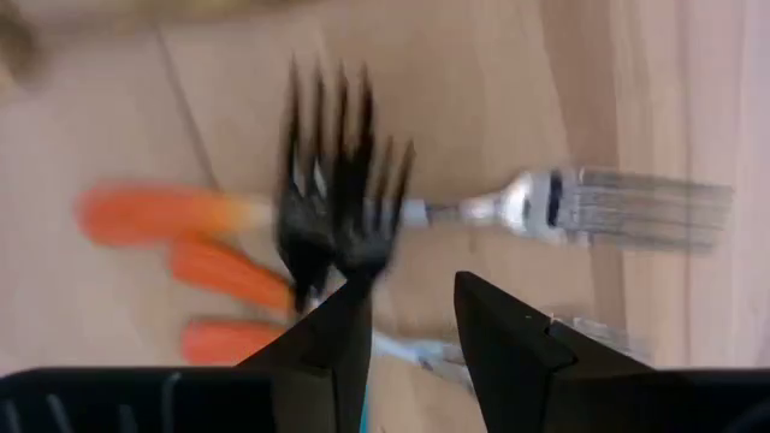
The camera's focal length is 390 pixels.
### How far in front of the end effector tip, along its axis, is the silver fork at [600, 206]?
41 mm

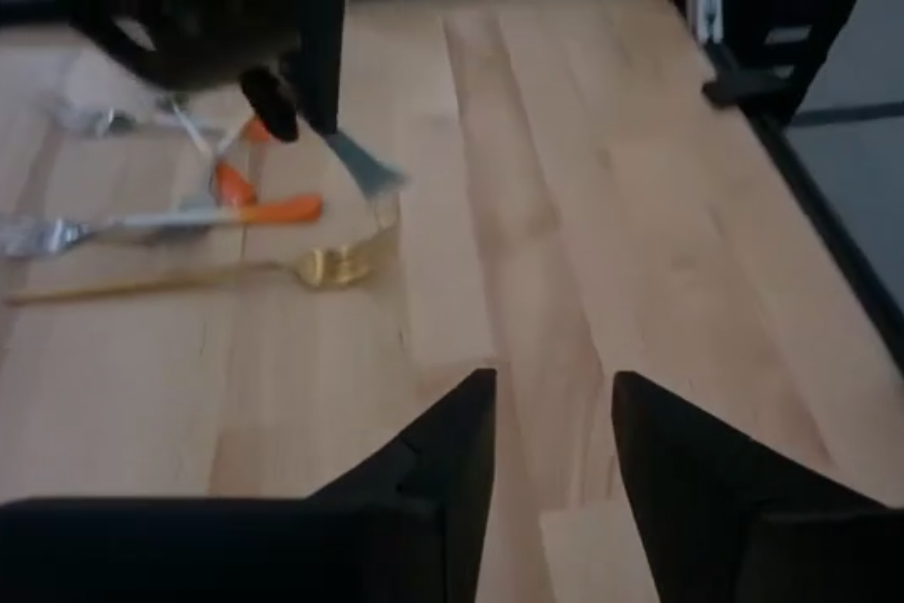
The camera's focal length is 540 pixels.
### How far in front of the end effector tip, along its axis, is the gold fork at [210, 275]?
189 mm

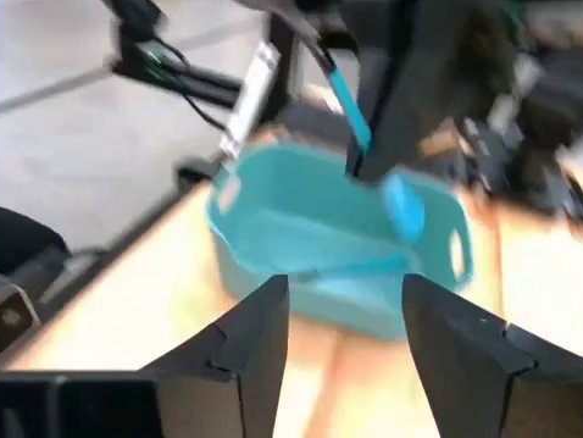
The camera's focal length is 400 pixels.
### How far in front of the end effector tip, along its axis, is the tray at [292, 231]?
273 mm

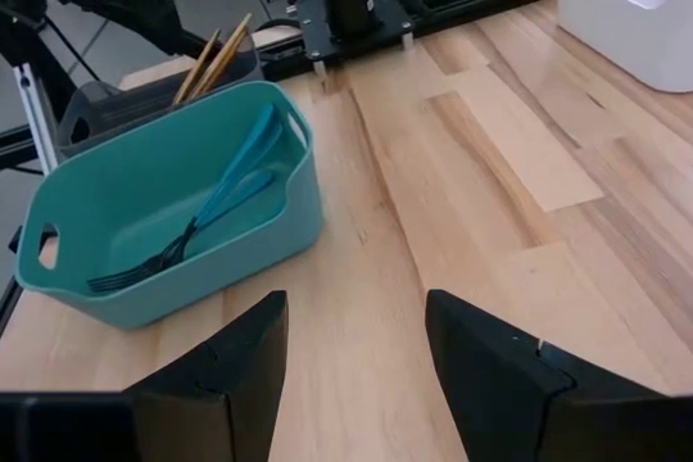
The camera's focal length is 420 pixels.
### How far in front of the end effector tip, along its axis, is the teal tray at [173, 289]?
147 mm

